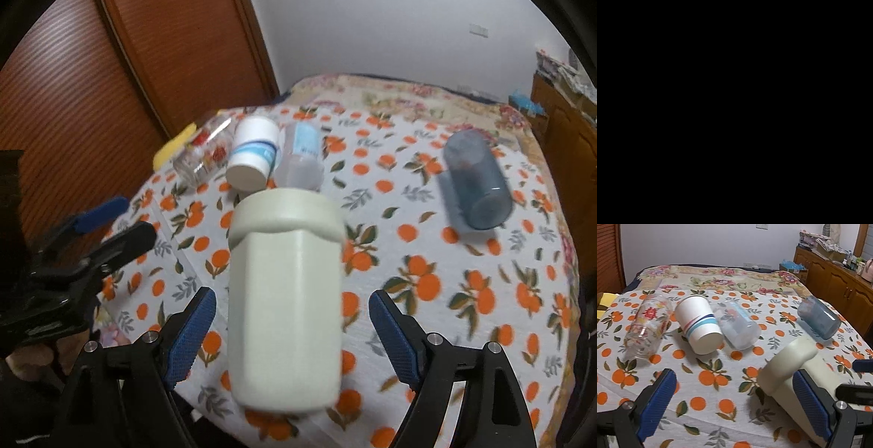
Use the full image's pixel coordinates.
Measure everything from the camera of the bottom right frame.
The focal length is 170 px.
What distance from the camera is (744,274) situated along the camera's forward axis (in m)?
1.316

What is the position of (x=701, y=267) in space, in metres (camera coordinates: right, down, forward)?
(-0.293, -0.591, 1.323)

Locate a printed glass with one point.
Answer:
[647, 327]

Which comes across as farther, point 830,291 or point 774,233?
point 774,233

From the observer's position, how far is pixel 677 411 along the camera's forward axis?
18.6 centimetres

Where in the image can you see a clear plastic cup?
(739,326)

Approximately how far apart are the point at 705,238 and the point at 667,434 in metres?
2.159

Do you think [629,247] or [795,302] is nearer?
[795,302]

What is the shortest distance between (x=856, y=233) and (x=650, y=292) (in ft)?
7.516

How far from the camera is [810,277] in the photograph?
72.64 inches

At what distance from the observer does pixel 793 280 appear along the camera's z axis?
133.5 cm

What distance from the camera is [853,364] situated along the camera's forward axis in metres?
0.181

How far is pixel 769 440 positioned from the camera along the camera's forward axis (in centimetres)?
17.2

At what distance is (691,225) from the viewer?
1.653 metres

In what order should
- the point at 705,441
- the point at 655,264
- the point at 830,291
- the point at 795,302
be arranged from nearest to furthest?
1. the point at 705,441
2. the point at 795,302
3. the point at 830,291
4. the point at 655,264

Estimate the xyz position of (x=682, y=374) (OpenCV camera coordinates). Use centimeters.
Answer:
(-7.7, 5.8, 23.1)

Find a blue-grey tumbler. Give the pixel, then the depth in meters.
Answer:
[818,316], 0.332 meters

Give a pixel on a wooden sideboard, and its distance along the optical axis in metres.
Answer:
(844, 290), 1.348 metres

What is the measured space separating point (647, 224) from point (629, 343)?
2.117 metres

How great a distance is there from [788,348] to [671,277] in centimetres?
112.5

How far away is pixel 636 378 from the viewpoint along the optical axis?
0.207 meters
